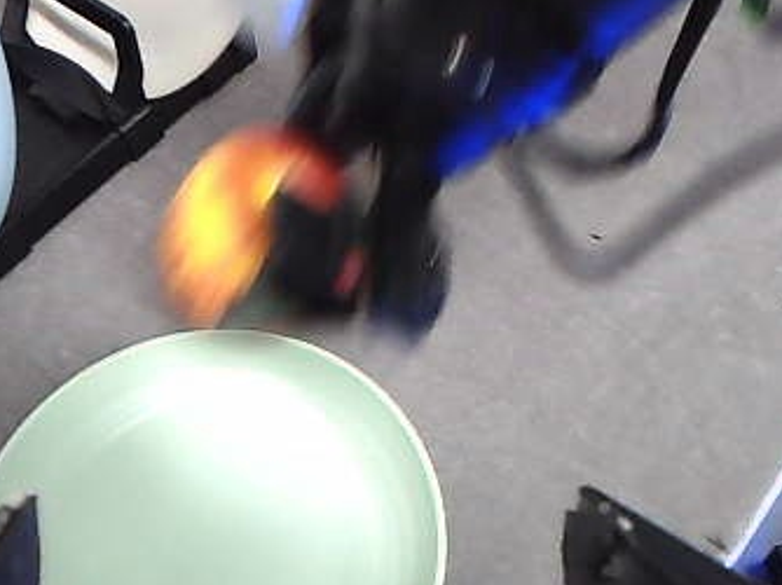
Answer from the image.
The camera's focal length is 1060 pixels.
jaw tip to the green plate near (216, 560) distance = 33.9 cm
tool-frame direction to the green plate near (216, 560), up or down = down
